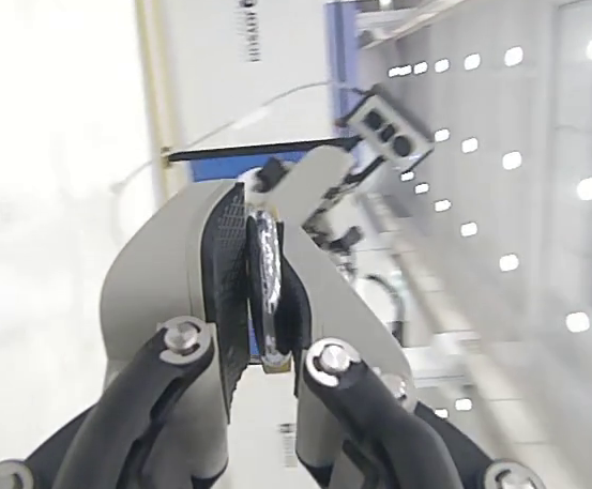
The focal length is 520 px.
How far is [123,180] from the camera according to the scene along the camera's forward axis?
0.63m

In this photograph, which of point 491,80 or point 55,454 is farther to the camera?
point 491,80

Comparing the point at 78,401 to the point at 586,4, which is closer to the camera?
the point at 78,401

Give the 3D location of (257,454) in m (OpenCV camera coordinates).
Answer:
(-0.305, 1.664, 4.069)

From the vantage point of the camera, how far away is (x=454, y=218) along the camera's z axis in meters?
7.50

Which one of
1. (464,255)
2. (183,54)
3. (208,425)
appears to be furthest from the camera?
(464,255)

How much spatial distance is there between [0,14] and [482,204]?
7192 millimetres

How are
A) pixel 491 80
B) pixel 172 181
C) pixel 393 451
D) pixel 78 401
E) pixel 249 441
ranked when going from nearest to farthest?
pixel 393 451 → pixel 78 401 → pixel 172 181 → pixel 249 441 → pixel 491 80

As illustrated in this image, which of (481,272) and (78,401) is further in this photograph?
(481,272)

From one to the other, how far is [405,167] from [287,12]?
2.60 metres

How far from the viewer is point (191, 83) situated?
2868 millimetres

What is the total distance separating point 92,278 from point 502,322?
22.475 ft

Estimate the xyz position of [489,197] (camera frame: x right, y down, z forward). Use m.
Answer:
(2.536, -0.618, 6.816)

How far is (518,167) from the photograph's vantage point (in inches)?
246.43

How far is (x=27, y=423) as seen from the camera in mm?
399

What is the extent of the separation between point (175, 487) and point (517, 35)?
690.0cm

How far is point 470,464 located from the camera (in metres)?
0.08

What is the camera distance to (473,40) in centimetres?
674.0

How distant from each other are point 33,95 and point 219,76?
2.58 m

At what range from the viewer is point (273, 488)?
4165 mm

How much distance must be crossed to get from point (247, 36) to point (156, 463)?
293.3 cm

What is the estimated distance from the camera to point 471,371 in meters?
6.18

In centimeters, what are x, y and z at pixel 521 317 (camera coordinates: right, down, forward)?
(275.4, 88.7, 637.2)
